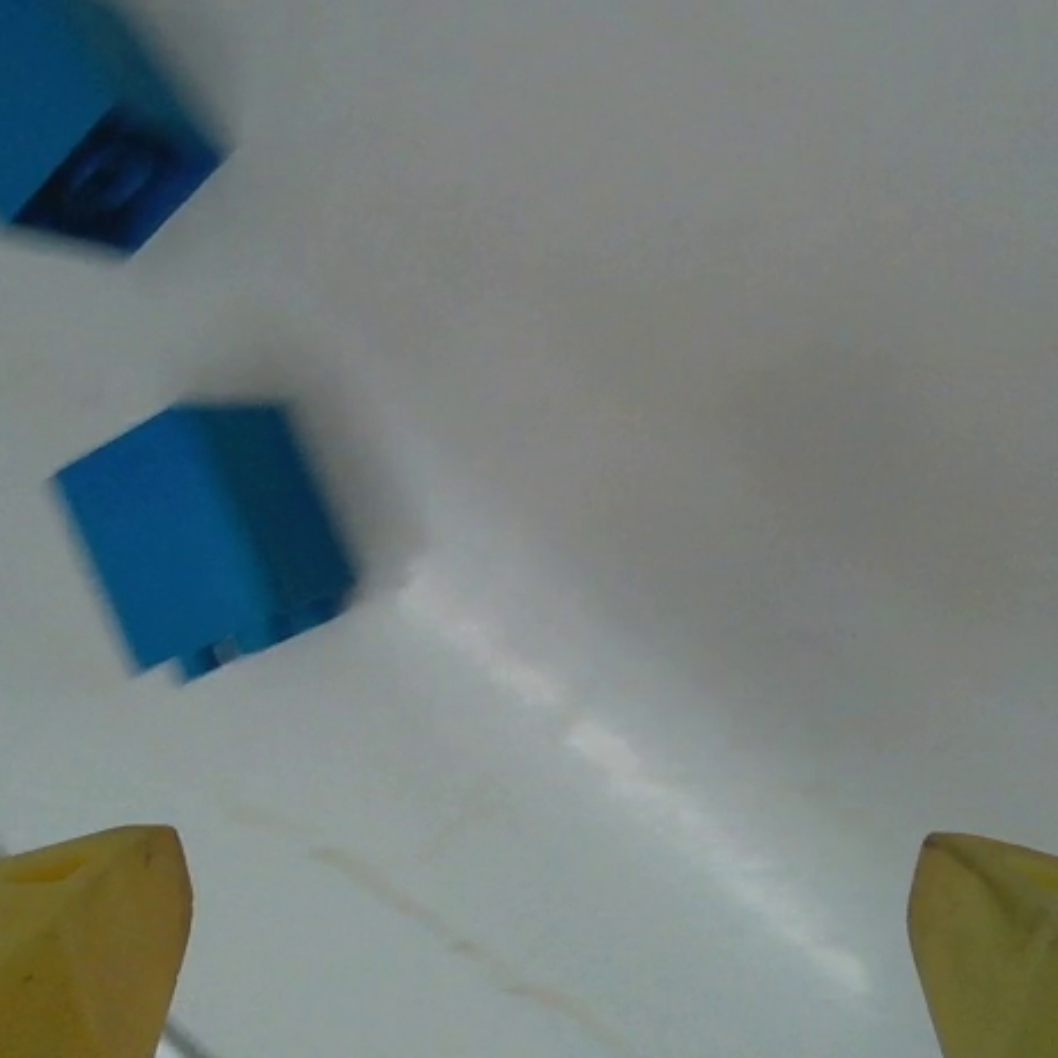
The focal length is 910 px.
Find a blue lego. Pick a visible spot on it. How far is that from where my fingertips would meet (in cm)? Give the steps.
Where the fingertips would meet: pixel (552, 873), depth ≈ 9.4 cm
Blue lego: pixel (200, 515), depth ≈ 14.8 cm
Forward = object depth − fingertip depth = 14.8 − 9.4 = 5.4 cm
Right of the fingertips ≈ -5.7 cm
Down from the fingertips ≈ -4.0 cm
Total distance = √(forward² + right² + down²) = √(5.4² + (-5.7)² + (-4.0)²) = 8.8 cm
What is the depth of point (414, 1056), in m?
0.190
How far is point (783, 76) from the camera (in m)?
0.141
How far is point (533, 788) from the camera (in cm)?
17.3
